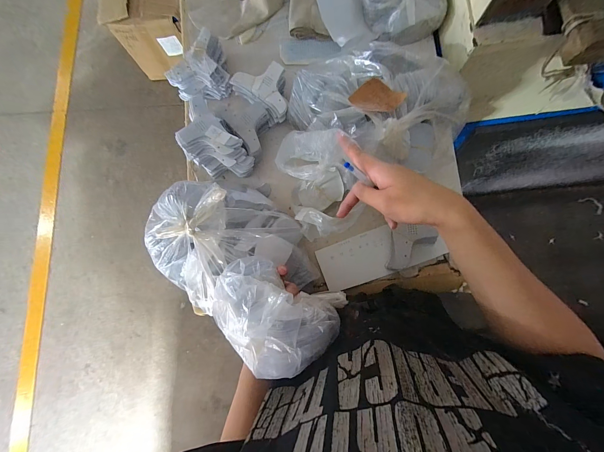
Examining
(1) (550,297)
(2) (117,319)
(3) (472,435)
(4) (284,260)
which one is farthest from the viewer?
(2) (117,319)

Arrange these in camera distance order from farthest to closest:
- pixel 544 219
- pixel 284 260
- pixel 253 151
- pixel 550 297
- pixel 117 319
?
pixel 117 319
pixel 544 219
pixel 253 151
pixel 284 260
pixel 550 297

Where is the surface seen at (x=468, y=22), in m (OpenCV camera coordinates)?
(0.304, -0.372, 0.476)

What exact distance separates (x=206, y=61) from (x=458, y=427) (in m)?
0.693

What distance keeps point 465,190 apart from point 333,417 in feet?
4.293

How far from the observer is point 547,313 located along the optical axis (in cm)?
27.8

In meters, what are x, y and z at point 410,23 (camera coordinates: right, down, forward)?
(0.233, -0.435, 0.558)

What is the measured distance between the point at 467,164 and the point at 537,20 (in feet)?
2.045

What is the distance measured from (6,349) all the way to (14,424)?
16.88 inches

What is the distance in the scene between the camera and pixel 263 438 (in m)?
0.267

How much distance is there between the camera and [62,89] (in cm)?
170.1

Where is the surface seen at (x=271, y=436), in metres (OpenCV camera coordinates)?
(-0.030, 0.213, 0.263)

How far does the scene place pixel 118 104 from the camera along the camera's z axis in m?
1.644

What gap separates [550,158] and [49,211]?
2.627 meters

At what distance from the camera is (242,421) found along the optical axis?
0.376 m

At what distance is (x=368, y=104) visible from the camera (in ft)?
1.575

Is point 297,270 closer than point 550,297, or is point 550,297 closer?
point 550,297

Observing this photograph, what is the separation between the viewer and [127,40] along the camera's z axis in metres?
1.370

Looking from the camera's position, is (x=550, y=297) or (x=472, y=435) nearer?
(x=472, y=435)

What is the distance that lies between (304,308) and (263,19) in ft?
2.311

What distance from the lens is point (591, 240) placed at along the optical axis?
1.293 m

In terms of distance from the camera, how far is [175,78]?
562 mm
